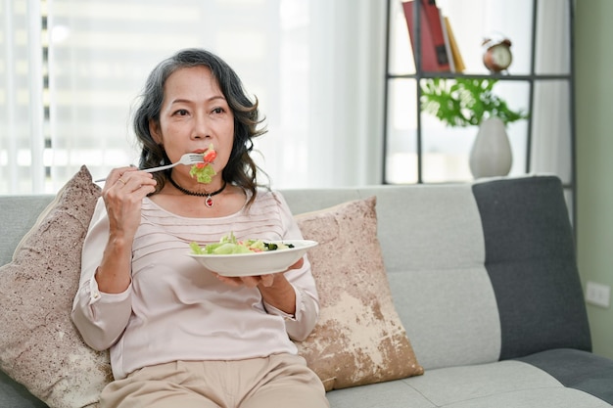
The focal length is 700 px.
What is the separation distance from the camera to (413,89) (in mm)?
3375

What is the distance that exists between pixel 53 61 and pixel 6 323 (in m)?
1.49

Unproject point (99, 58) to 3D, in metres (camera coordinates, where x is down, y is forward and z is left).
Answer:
(-0.59, 2.84, 0.84)

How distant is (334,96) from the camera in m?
3.18

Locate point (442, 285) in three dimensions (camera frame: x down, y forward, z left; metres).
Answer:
(0.25, 2.20, -0.43)

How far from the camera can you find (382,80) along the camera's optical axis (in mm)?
3232

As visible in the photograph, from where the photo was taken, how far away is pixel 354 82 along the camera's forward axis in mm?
3211

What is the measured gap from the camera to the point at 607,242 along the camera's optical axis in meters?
3.27

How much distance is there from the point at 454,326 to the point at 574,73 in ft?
5.56

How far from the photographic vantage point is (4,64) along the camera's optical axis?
2.72 meters

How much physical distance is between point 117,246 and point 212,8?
5.50 ft

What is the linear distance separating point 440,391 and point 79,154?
69.2 inches

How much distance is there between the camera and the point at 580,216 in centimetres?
344

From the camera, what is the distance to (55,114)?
2.82 meters

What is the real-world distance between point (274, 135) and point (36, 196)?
1.36m

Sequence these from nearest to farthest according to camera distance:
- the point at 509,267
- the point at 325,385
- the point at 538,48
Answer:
the point at 325,385, the point at 509,267, the point at 538,48

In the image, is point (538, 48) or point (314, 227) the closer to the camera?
point (314, 227)

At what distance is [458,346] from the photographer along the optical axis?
2.15m

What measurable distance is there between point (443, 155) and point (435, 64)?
1.69 feet

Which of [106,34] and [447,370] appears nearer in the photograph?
[447,370]

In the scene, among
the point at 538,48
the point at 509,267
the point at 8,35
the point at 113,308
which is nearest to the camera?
the point at 113,308

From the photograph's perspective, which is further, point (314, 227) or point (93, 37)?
point (93, 37)

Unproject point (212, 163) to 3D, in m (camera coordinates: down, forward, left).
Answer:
(-0.10, 1.72, 0.23)
